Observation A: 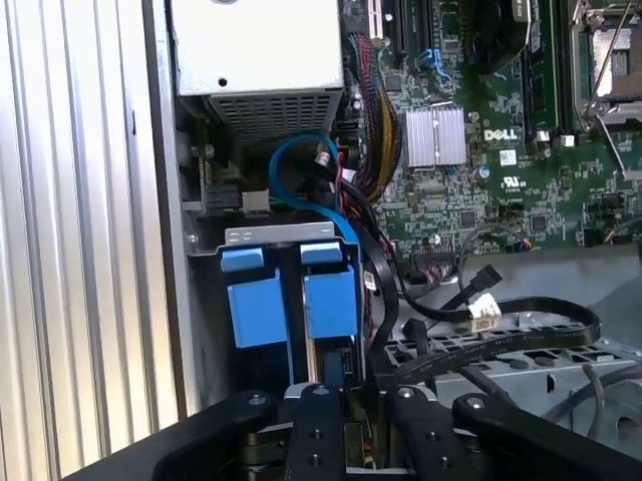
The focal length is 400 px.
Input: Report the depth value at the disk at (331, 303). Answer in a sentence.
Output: Its depth is about 16.2 cm.
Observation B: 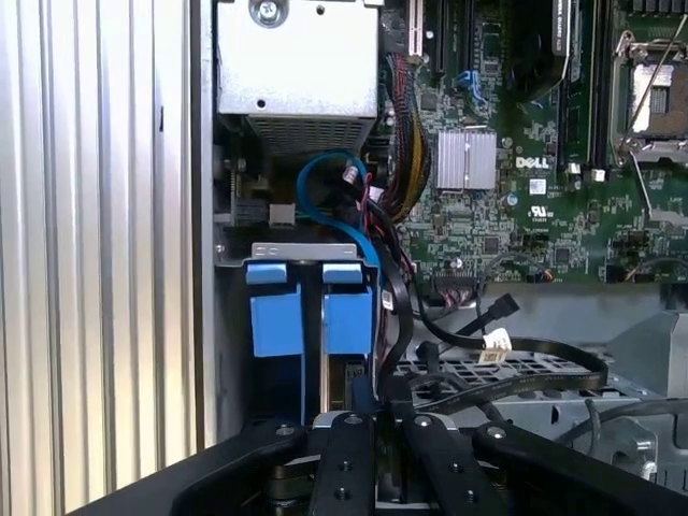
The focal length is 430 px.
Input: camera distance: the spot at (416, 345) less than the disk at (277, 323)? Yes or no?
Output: No.
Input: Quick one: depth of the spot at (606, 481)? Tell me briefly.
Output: 8.4 cm or so.
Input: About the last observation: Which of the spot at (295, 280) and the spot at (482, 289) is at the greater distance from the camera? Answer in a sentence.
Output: My answer is the spot at (482, 289).
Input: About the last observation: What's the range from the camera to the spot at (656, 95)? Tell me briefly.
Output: Close to 32.1 cm.
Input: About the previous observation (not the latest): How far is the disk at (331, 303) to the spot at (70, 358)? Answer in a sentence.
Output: The distance is about 25.1 cm.
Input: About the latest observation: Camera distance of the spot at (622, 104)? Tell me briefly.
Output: 32.0 cm or so.
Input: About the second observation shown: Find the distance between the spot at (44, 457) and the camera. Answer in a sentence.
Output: Its depth is about 32.4 cm.
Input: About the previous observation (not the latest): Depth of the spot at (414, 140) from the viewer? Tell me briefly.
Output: 29.1 cm or so.
